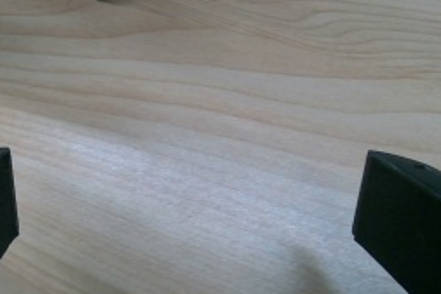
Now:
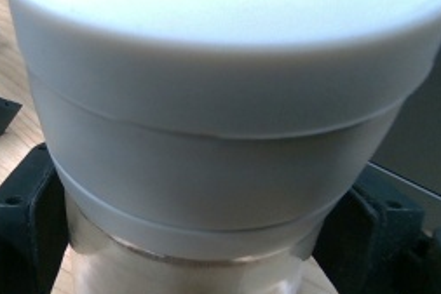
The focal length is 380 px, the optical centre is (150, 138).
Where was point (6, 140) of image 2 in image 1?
out of view
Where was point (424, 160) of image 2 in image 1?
out of view
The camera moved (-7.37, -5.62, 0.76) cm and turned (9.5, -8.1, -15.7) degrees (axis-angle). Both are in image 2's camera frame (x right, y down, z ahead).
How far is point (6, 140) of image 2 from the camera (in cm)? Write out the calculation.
Match in image 1: out of view, so can't triangulate
Depth ≈ 17.4 cm
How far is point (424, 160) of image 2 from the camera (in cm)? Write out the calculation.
Match in image 1: out of view, so can't triangulate
Depth ≈ 10.4 cm
